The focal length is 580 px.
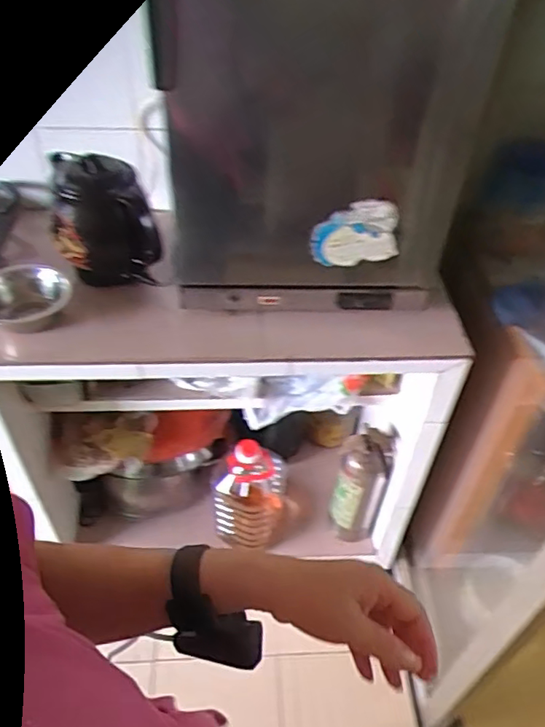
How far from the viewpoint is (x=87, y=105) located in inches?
39.61

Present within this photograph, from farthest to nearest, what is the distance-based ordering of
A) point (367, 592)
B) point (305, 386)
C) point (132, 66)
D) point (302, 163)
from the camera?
point (302, 163), point (305, 386), point (132, 66), point (367, 592)

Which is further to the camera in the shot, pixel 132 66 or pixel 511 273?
pixel 511 273

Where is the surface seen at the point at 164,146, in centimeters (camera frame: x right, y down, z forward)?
(-19.9, -39.8, 106.0)

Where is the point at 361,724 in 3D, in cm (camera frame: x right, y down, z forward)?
(19.8, 80.6, 128.8)

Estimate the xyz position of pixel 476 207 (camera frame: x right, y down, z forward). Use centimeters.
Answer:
(41.7, -31.7, 117.6)

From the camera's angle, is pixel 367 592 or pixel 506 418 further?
pixel 506 418

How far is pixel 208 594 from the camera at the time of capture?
0.430 meters

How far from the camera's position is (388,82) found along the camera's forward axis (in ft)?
3.427

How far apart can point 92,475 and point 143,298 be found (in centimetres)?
42.9

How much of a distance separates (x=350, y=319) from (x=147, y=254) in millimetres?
354

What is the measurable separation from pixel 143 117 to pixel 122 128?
0.161 ft

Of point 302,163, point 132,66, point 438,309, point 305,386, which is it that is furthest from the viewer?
point 302,163

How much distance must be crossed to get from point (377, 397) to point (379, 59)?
0.619 metres

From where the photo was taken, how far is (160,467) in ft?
4.575

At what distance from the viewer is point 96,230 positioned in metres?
0.945

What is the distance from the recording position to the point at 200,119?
3.538 ft

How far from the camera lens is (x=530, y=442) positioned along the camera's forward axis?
1.430 meters

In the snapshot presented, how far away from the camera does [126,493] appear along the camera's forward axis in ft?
4.758

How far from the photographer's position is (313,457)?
60.92 inches

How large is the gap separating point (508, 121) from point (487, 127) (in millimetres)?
35

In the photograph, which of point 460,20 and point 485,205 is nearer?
point 460,20

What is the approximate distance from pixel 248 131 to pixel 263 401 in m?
0.528
